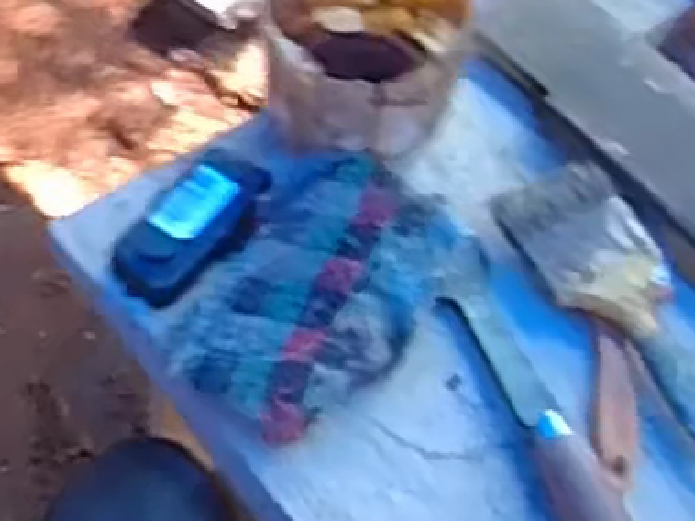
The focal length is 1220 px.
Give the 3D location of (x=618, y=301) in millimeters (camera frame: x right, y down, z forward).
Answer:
(150, 22, 693)

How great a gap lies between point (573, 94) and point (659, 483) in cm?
24.6

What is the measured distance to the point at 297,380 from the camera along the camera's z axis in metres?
0.651

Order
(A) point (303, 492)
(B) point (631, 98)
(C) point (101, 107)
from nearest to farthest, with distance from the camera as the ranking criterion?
(A) point (303, 492)
(B) point (631, 98)
(C) point (101, 107)

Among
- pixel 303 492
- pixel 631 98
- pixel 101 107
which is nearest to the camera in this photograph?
pixel 303 492

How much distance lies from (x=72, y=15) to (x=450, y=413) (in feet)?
3.928

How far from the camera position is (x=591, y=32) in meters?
0.798

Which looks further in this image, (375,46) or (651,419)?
(375,46)

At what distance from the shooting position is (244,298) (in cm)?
67.8

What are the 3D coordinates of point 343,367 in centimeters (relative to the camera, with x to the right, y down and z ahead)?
(-0.2, 5.7, 65.4)

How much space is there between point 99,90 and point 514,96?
90.0cm

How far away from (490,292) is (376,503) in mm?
142

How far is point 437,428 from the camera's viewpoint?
675 mm

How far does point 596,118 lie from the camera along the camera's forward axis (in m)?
0.767

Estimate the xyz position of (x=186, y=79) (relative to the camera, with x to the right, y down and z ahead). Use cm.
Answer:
(-21.8, -24.4, 162.1)

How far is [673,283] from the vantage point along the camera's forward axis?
721 millimetres

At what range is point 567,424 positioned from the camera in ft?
2.184

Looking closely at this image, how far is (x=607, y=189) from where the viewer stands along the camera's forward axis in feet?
2.407

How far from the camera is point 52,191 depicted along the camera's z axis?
1.503 metres

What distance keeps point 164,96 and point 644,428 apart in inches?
41.97

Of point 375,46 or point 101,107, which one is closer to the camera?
point 375,46

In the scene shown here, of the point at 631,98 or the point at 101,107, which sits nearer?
the point at 631,98

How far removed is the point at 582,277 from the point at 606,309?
22mm
